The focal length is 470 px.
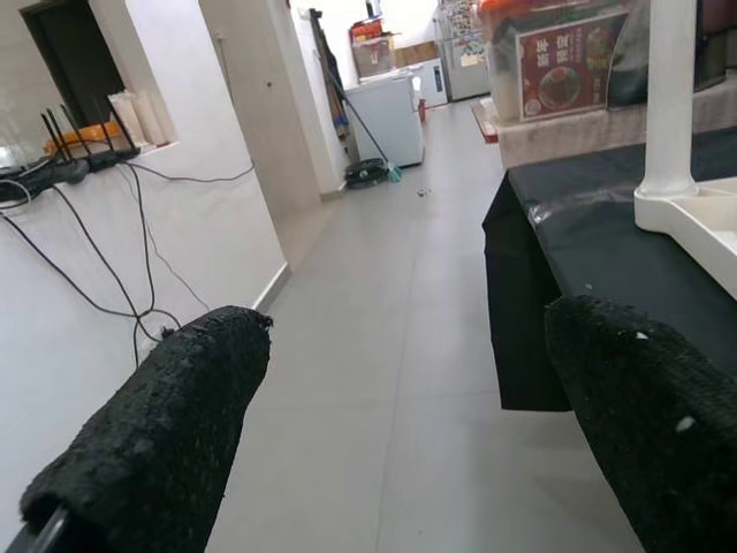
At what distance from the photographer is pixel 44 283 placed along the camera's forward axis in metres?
1.035

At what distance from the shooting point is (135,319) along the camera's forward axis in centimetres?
129.3

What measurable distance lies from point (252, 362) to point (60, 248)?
4.018 feet

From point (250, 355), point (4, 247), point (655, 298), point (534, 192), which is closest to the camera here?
point (250, 355)

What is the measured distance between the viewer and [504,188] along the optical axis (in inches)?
29.98

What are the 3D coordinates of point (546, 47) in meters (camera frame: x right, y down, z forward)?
(0.373, -0.494, 1.000)

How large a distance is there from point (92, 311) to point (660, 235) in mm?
1212

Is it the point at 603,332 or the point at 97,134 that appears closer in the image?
the point at 603,332

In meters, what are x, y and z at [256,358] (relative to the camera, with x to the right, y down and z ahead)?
(-0.024, 0.017, 0.096)

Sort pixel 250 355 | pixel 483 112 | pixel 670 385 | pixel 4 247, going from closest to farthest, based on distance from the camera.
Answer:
pixel 670 385
pixel 250 355
pixel 4 247
pixel 483 112

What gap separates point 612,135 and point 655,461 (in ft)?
3.642

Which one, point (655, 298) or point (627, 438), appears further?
point (655, 298)

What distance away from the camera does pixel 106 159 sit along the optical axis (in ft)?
4.096

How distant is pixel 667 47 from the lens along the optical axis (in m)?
0.406

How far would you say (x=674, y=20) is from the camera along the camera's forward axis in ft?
1.303

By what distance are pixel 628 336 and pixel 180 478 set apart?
71mm

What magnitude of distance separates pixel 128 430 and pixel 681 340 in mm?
80

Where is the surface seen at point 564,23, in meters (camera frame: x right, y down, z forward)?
(0.404, -0.535, 0.979)

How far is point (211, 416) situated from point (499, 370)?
0.876m

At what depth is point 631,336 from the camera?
75mm

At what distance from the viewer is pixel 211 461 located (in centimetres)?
7.2

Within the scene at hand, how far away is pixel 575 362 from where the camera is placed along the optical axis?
8.9 cm

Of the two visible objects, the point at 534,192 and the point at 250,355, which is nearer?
the point at 250,355
